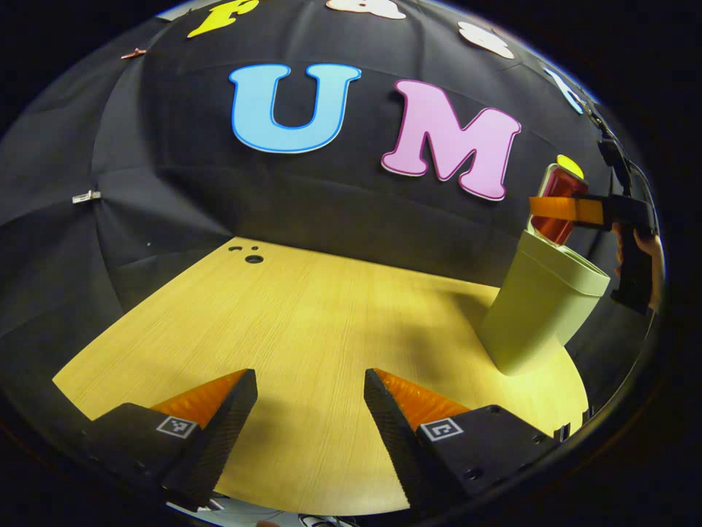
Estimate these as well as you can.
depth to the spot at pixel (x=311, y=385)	30.1cm.
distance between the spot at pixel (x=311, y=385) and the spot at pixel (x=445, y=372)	24.9cm.
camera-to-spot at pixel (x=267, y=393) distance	26.6cm.
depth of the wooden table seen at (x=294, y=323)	42.5cm.
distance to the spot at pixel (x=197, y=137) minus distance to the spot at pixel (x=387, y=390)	35.4cm.
